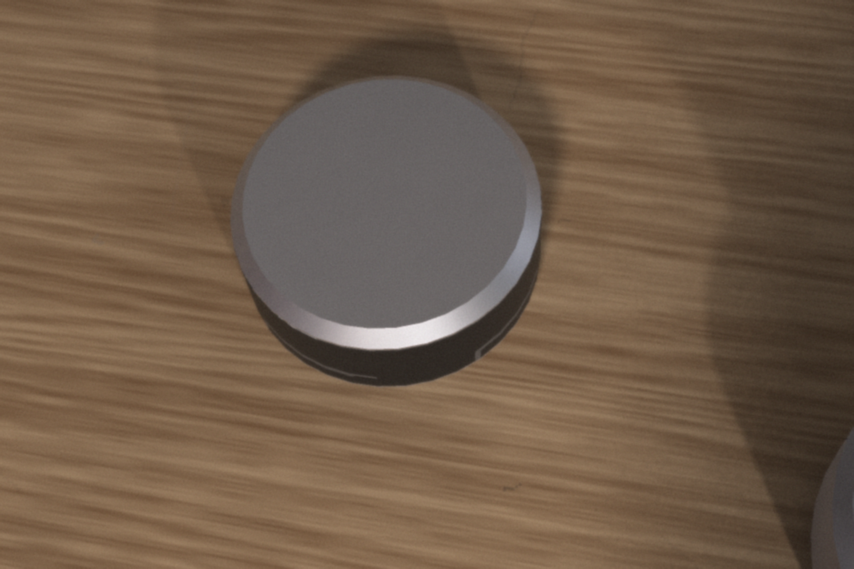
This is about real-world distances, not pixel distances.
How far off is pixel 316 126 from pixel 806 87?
0.15 m

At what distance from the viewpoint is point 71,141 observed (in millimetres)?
432

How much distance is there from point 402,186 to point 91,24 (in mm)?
138

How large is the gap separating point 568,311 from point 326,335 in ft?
0.25

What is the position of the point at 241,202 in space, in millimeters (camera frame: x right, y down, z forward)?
(-50, -22, 380)

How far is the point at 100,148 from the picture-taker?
1.413 ft

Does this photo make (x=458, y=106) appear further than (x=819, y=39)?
No

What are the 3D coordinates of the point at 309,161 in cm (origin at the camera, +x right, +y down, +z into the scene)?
(-3.2, -3.4, 38.3)

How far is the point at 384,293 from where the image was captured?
1.196 feet

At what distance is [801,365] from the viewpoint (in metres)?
0.39

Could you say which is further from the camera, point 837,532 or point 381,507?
point 381,507

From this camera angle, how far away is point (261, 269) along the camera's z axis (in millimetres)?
370

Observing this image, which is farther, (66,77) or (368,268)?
(66,77)

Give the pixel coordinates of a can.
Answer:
(389,229)

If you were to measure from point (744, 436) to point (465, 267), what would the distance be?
3.51 inches

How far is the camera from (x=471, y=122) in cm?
38.6

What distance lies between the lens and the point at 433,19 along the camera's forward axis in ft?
1.46

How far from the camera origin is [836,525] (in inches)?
13.17
